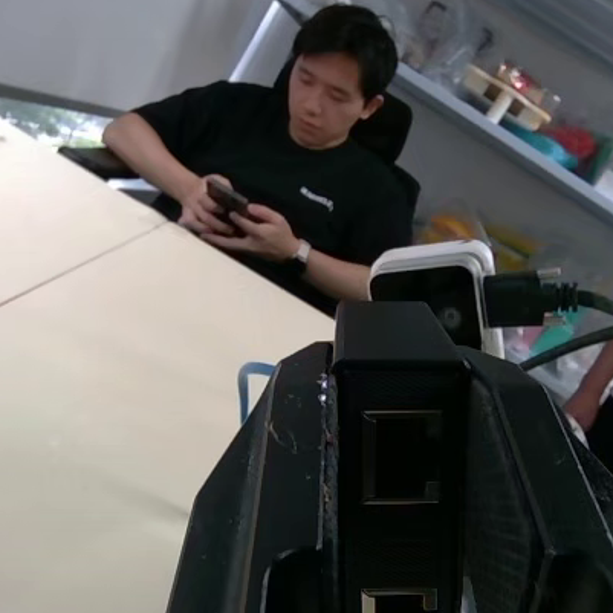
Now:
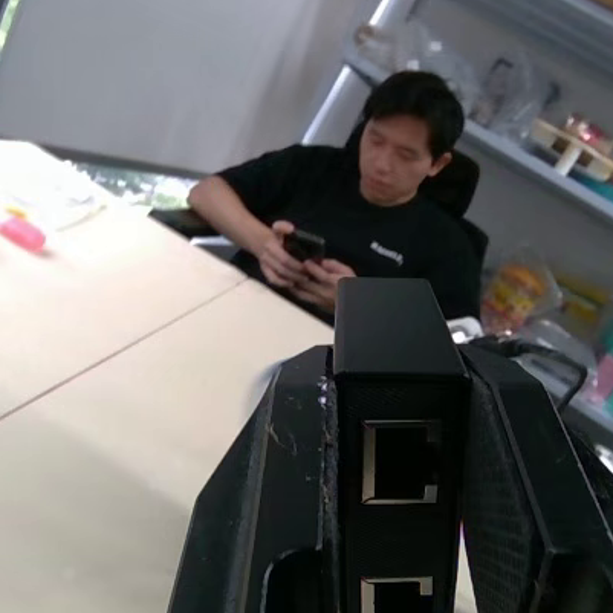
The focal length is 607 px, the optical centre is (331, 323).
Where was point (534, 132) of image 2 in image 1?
[466, 78]
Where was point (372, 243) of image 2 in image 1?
[301, 188]
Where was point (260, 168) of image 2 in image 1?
[182, 106]
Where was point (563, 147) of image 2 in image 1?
[495, 95]
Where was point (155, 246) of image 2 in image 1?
[60, 183]
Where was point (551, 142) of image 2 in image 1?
[483, 89]
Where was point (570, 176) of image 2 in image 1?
[501, 125]
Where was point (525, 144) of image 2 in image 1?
[457, 90]
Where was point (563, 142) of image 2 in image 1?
[495, 90]
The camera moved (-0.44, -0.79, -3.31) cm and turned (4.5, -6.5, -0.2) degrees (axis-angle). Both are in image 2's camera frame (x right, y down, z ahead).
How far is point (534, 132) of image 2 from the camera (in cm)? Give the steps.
Match in image 1: (466, 78)
Lens distortion: small
Without the rotation = (466, 78) rotated by (-4.5, 6.5, 0.2) degrees = (536, 126)
Parallax in y = 126 - 132 = -6 px, too small to triangulate
Estimated depth ≈ 162.9 cm
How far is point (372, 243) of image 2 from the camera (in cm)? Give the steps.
Match in image 1: (301, 188)
Lens distortion: small
Without the rotation = (301, 188) rotated by (-4.5, 6.5, 0.2) degrees = (370, 237)
Parallax in y = 237 - 243 = -6 px, too small to triangulate
Estimated depth ≈ 123.5 cm
